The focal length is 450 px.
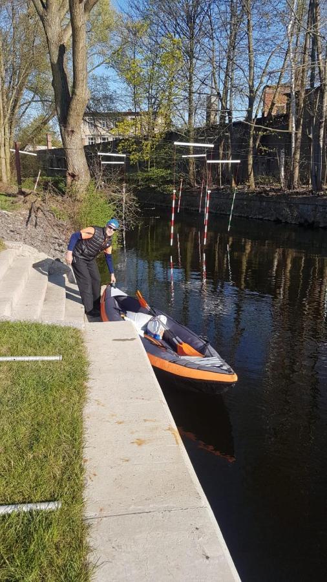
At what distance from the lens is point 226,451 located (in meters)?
4.91

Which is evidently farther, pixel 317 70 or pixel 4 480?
pixel 317 70

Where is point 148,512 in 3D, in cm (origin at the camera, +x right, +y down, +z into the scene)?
(-9, 134, 274)

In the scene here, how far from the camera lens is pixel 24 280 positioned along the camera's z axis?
740cm

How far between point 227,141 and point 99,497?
2951 cm

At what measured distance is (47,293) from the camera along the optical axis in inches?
303

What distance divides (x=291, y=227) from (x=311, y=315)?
43.3ft

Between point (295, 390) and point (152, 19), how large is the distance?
3034 cm

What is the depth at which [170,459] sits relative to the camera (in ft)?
10.8

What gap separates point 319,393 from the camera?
19.9 feet

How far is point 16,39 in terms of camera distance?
23141 mm

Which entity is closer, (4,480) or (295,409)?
(4,480)

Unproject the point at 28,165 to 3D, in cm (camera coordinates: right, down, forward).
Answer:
(-1111, -1026, 3725)

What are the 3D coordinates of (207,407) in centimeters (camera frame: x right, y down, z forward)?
(56, 147, 577)

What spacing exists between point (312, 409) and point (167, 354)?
76.1 inches

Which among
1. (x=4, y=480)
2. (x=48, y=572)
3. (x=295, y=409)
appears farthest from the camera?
(x=295, y=409)

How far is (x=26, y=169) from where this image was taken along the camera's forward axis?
37.2 meters

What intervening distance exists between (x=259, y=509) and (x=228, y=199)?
80.0 feet

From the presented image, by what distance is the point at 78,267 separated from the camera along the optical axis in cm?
775

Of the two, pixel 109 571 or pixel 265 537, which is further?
pixel 265 537

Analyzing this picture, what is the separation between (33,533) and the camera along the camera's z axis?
8.01 feet

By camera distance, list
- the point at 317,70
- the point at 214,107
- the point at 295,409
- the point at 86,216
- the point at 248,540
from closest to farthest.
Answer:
the point at 248,540, the point at 295,409, the point at 86,216, the point at 317,70, the point at 214,107

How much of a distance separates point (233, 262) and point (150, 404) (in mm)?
10932
